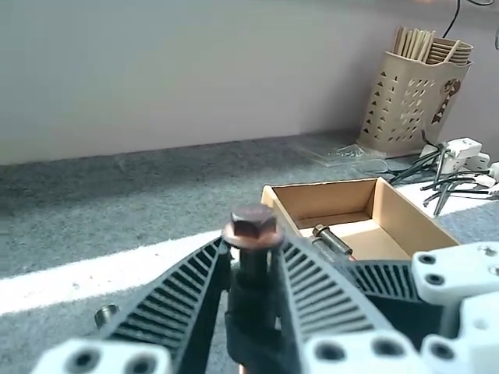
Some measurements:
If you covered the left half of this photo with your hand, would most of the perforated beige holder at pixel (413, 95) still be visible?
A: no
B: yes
B
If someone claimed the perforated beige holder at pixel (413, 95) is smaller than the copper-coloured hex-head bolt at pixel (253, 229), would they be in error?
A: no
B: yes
B
